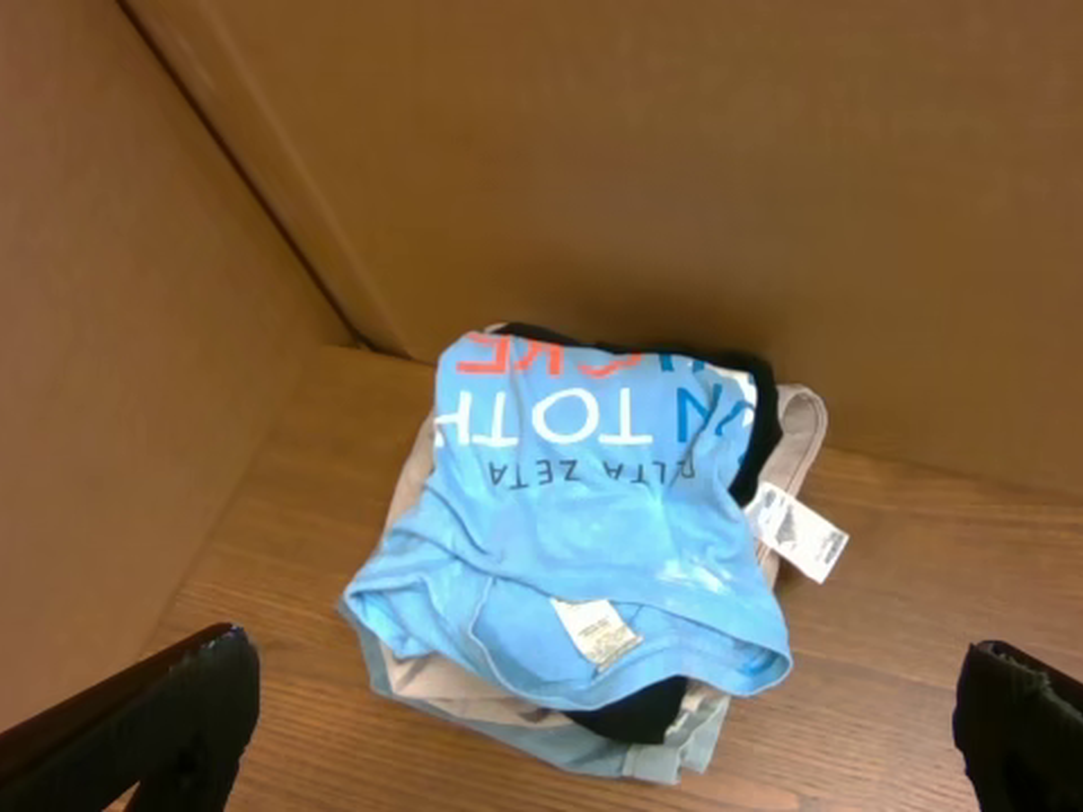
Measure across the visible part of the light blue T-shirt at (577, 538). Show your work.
True size ≈ 19.9 cm
Edge pixels: (558, 709), (599, 353)
Size in the image = √((599 - 558)² + (709 - 353)²) = 358 px
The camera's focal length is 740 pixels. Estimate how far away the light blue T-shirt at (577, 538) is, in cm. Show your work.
Distance = focal length × true size / size in the image = 740 × 19.9 / 358 = 41.1 cm
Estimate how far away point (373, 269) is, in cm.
54.0
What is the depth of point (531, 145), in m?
0.384
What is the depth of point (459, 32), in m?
0.334
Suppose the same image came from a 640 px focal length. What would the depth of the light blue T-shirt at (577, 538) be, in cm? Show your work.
Distance = focal length × true size / size in the image = 640 × 19.9 / 358 = 35.6 cm
